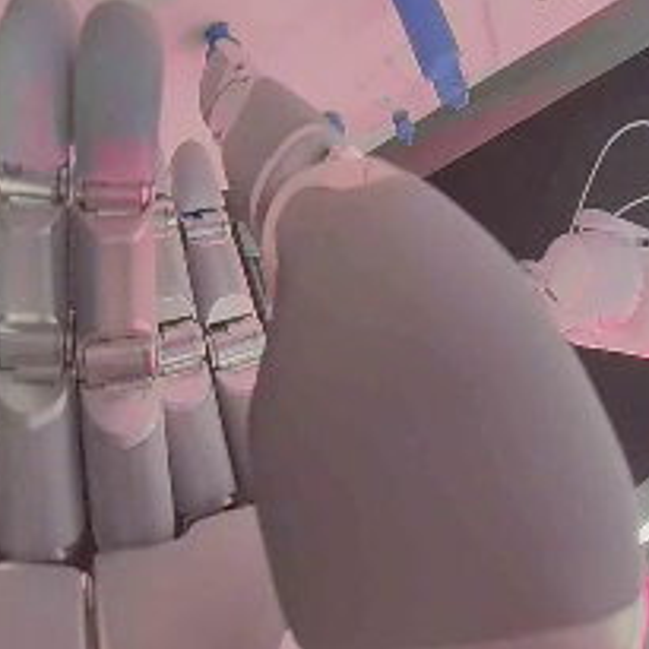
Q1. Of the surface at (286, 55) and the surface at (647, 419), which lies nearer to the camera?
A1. The surface at (286, 55).

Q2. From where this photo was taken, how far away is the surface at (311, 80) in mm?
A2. About 219 mm.

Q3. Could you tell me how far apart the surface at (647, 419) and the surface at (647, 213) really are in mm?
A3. About 598 mm.

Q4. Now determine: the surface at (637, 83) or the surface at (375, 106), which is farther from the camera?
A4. The surface at (637, 83).

